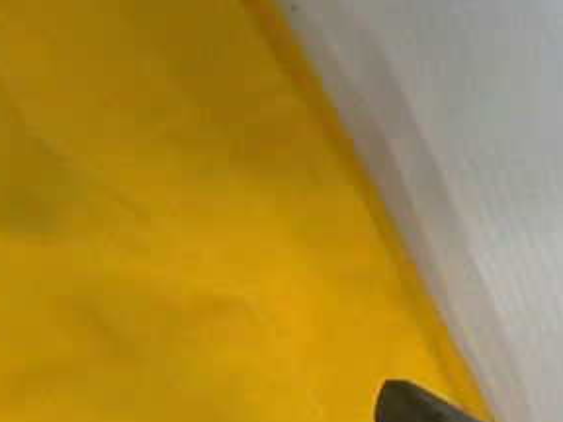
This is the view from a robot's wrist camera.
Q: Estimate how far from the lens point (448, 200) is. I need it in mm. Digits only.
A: 165
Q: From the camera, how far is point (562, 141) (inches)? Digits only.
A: 6.1
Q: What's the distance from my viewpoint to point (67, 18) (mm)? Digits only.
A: 139
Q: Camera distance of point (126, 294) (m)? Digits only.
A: 0.184
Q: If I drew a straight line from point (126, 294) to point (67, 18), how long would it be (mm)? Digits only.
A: 71
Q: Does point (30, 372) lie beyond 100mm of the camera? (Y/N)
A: Y.
